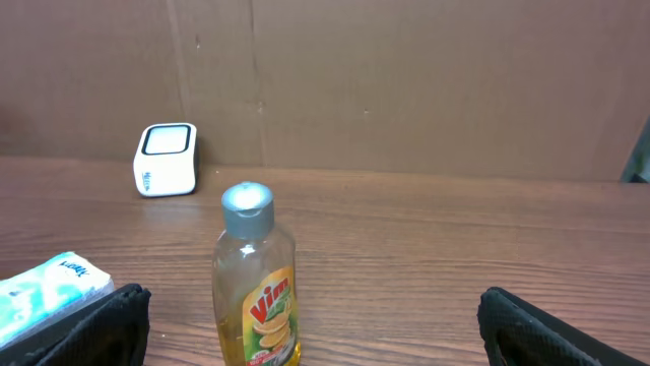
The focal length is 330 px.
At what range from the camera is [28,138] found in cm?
68.2

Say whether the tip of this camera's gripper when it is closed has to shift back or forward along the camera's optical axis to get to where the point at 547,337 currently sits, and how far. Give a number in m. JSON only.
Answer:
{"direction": "back", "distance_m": 0.027}

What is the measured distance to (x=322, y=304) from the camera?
332mm

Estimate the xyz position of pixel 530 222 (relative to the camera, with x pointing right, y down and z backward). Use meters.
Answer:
(0.303, 0.059, -0.474)

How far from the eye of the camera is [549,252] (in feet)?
1.348

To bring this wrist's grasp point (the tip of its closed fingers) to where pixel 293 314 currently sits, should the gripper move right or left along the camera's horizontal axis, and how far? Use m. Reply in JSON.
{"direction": "left", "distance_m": 0.021}

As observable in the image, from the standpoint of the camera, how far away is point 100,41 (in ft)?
1.892

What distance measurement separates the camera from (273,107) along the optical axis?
1.961 feet

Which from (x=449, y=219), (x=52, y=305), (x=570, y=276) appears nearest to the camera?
(x=52, y=305)

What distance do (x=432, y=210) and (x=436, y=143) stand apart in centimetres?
15.6

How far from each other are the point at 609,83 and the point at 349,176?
0.446 metres

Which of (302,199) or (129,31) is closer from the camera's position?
(302,199)

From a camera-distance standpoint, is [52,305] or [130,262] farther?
[130,262]

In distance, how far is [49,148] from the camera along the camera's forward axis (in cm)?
68.8

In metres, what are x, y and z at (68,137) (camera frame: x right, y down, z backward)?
(-0.521, -0.090, -0.671)

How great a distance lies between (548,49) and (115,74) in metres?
0.741

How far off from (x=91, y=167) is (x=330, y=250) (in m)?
0.528

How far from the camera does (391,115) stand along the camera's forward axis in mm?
583

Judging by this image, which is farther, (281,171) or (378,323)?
(281,171)

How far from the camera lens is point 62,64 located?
0.604 meters

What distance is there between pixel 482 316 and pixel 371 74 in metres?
0.512

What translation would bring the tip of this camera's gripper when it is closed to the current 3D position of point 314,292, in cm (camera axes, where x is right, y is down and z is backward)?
(-0.8, 8.2, -25.1)

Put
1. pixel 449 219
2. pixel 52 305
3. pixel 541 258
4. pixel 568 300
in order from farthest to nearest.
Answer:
pixel 449 219 → pixel 541 258 → pixel 568 300 → pixel 52 305

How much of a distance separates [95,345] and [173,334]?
0.866 ft

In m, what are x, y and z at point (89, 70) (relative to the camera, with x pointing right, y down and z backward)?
(-0.429, -0.205, -0.603)

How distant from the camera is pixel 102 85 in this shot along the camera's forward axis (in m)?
0.614

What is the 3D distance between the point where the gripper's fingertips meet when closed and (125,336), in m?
0.050
